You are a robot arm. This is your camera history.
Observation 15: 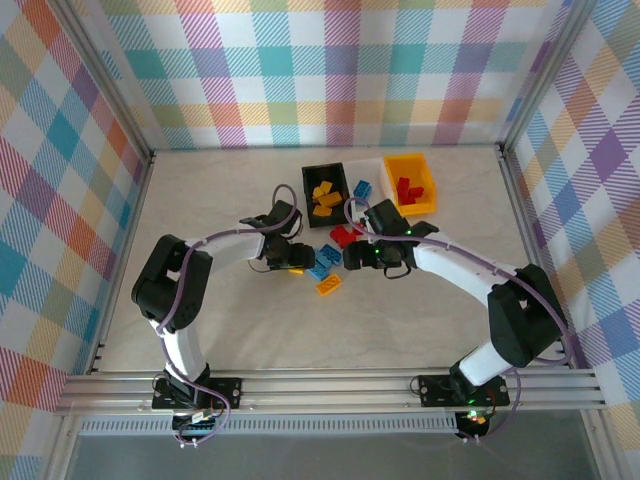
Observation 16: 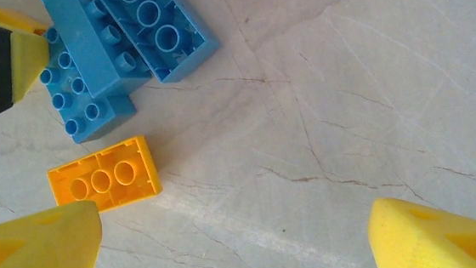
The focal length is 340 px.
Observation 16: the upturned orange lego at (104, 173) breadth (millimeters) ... 31
